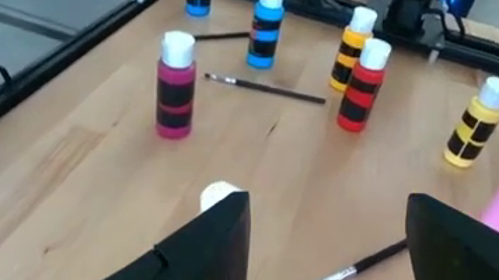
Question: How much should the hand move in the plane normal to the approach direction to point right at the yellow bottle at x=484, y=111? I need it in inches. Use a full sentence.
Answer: To center the yellow bottle at x=484, y=111 on the tool axis, the gripper moves 7.0 in to the right and 3.1 in down.

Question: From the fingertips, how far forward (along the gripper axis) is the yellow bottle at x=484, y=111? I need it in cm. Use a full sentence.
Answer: Along where the gripper points, the separation between its tips and the yellow bottle at x=484, y=111 is 32.9 cm.

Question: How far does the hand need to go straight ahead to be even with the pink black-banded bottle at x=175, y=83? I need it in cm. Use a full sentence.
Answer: The approach depth from the fingertips to the pink black-banded bottle at x=175, y=83 is about 29.0 cm.

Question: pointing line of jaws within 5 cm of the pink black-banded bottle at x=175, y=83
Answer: no

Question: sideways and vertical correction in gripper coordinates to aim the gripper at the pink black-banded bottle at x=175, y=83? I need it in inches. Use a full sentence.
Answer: To line the gripper up with the pink black-banded bottle at x=175, y=83 in its own frame, it should move 4.4 in to the left and 1.6 in down.

